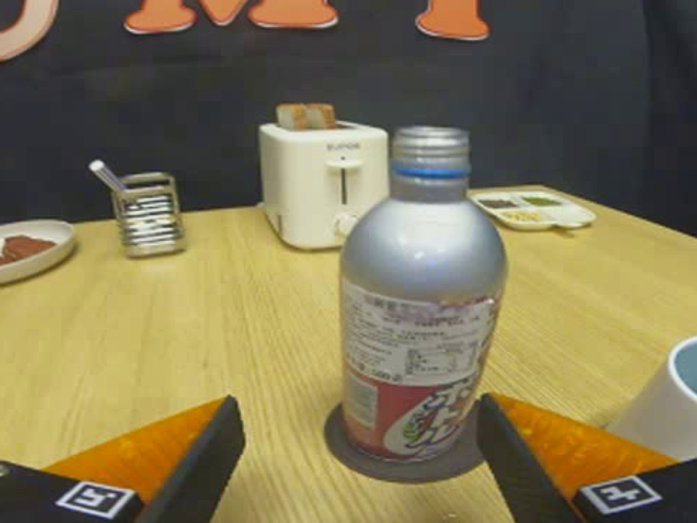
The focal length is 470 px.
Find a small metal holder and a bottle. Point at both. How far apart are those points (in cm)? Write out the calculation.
Small metal holder: at (147, 210), depth ≈ 45.7 cm
Bottle: at (426, 250), depth ≈ 15.1 cm
Difference in the image plane ≈ 23.7 cm
Depth difference = 45.7 - 15.1 = 30.6 cm
Total distance = sqrt(difference in the image plane^2 + depth difference^2) = sqrt(23.7^2 + 30.6^2) = 38.7 cm
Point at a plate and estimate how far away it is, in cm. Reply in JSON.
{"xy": [40, 228], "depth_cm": 52.2}
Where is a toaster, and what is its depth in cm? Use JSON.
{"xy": [325, 174], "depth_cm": 44.6}
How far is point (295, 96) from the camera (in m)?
0.634
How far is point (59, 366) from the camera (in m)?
0.269
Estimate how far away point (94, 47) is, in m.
0.544
